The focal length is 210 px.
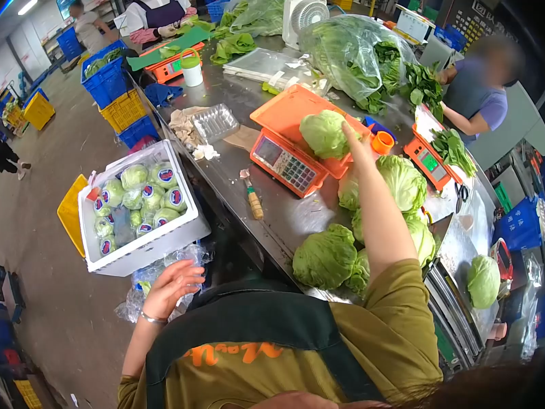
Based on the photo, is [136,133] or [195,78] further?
[136,133]

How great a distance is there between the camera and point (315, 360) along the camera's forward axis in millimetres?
188

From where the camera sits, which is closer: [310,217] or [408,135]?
[310,217]

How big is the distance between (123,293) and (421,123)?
2.066 metres

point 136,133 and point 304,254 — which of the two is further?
point 136,133

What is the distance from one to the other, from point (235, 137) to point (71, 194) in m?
1.406

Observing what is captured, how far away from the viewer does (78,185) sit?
1046mm

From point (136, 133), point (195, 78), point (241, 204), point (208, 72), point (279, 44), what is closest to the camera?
point (241, 204)

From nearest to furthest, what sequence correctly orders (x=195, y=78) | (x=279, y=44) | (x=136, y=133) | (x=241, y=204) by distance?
1. (x=241, y=204)
2. (x=195, y=78)
3. (x=279, y=44)
4. (x=136, y=133)

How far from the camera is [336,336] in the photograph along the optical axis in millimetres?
214

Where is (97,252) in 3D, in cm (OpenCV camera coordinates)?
(-81.7, 22.5, 70.4)

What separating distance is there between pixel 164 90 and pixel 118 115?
33.04 inches

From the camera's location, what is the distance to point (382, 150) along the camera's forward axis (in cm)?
67.3

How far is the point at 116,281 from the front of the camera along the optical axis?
1277 millimetres

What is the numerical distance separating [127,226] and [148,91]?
0.637m

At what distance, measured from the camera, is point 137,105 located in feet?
3.950

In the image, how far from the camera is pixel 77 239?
1.062 m

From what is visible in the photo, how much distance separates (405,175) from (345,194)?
0.182 m

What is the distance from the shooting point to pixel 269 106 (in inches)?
22.53

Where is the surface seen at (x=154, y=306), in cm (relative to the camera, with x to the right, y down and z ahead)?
(-21.1, 18.7, 30.2)

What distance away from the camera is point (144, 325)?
28.3 cm

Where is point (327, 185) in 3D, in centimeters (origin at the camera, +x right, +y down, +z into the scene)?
(16.5, -5.6, 61.4)

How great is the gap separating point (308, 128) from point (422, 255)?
39.9 centimetres
